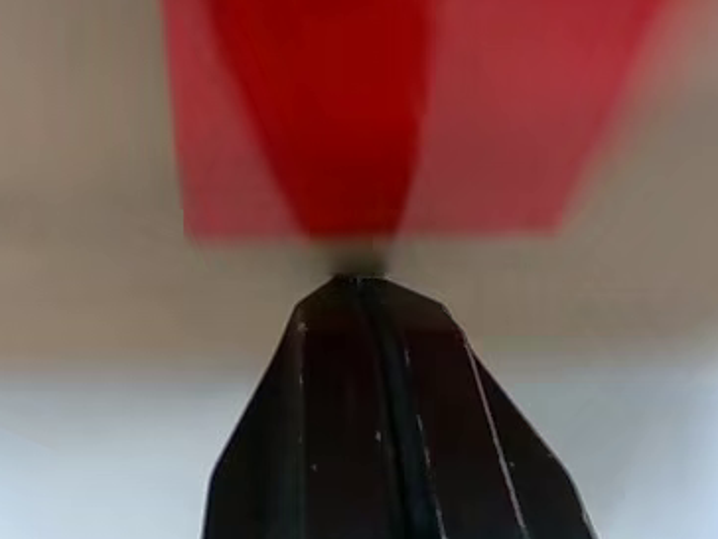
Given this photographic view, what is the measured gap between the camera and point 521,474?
2.49 inches

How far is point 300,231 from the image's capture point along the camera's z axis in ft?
0.26

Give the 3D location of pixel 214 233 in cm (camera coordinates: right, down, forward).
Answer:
(-1.5, -0.4, 7.8)

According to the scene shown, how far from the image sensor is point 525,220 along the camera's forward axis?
0.08m

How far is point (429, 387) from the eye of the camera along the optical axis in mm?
69

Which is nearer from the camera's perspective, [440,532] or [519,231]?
[440,532]

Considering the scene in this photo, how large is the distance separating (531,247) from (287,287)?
0.03 m

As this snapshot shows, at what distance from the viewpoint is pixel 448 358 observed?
0.232 feet

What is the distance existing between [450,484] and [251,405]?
0.72 inches

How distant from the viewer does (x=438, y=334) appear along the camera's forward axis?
0.236ft

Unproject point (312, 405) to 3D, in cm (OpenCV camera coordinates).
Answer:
(-0.4, 1.2, 6.7)

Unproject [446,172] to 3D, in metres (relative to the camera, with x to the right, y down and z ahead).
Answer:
(0.008, -0.009, 0.075)

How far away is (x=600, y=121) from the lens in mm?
70

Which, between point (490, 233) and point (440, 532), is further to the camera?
point (490, 233)

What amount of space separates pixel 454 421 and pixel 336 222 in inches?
0.95

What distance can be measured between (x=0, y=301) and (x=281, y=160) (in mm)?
37

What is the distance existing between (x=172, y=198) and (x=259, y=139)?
1.1 cm

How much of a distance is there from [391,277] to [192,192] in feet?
0.08

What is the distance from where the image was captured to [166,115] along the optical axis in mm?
65

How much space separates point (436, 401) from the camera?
68 mm
